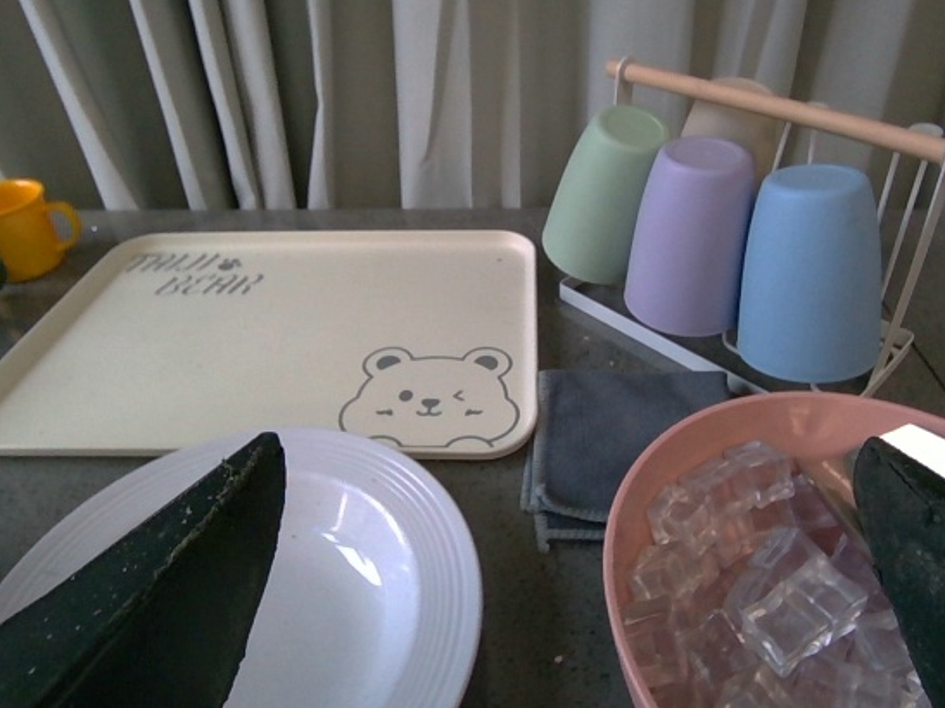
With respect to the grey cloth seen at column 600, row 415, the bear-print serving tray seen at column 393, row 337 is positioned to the left in the frame.
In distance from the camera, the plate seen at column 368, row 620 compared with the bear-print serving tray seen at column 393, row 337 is closer.
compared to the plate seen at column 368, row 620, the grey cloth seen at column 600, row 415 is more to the right in this shot.
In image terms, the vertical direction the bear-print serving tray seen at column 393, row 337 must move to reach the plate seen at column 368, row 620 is down.
